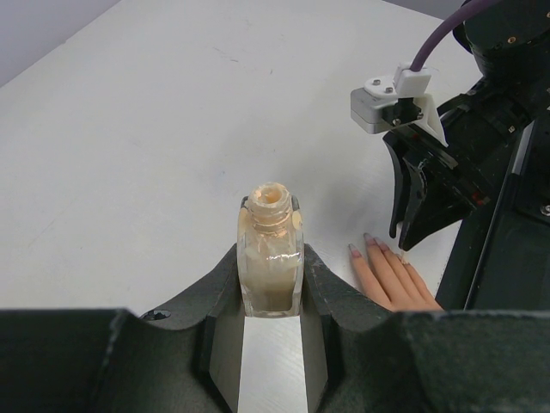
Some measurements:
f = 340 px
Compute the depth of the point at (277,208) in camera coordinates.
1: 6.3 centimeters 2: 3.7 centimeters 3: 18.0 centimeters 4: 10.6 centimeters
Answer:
4
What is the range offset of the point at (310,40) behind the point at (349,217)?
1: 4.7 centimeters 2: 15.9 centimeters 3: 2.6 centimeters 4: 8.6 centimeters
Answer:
2
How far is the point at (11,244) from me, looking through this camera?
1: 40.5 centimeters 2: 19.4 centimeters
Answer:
1
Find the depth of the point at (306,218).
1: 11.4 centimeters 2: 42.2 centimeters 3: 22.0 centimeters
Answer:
2
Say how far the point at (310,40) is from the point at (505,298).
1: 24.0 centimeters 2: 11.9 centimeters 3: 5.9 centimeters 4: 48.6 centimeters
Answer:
4
